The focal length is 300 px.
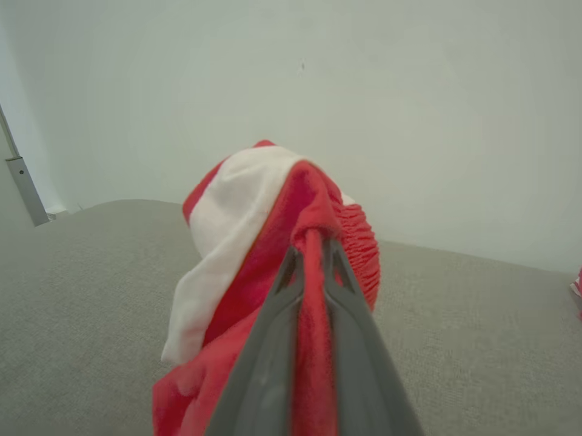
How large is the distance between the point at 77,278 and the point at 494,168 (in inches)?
23.95

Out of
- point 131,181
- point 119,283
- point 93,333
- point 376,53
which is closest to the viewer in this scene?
point 93,333

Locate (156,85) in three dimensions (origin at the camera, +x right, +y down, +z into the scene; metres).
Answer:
(-0.306, -0.306, 0.738)

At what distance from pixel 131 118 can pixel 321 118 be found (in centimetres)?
52.3

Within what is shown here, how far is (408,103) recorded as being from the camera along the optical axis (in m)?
0.490

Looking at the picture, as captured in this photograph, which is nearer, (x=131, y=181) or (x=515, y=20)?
(x=515, y=20)

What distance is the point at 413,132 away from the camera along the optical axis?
50.0cm

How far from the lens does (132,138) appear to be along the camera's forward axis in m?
0.835

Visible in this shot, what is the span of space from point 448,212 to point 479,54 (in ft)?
0.822

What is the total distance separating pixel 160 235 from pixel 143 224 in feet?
0.241

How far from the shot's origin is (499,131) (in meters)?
0.436

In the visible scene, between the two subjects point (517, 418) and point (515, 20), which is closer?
point (517, 418)

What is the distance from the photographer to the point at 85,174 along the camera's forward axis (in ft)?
3.261

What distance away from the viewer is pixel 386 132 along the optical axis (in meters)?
0.521

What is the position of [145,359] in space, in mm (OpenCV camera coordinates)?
(-119, 116, 246)

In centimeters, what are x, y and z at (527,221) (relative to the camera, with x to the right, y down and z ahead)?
(39.9, 0.3, 45.1)

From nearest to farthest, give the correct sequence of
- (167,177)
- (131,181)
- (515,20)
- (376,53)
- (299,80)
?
(515,20) < (376,53) < (299,80) < (167,177) < (131,181)

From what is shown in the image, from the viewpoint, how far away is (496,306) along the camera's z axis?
269 mm

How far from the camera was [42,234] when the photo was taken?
0.506 m

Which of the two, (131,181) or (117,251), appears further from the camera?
(131,181)

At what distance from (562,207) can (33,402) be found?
68.0cm

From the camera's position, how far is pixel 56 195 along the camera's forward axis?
44.40 inches

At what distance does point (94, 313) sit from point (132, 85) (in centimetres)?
65.2
